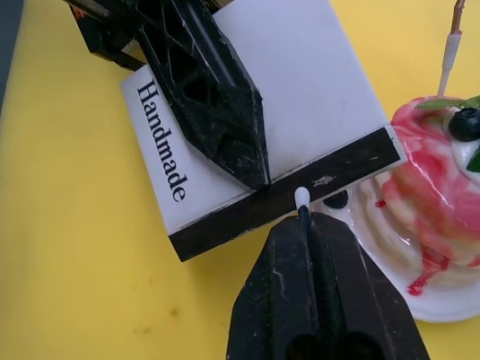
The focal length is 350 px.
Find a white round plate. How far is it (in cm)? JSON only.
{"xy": [464, 302], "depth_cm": 17.6}
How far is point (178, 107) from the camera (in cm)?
12.2
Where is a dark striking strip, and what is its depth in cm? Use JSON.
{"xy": [371, 153], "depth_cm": 10.6}
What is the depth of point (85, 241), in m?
0.16
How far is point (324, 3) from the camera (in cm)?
11.5
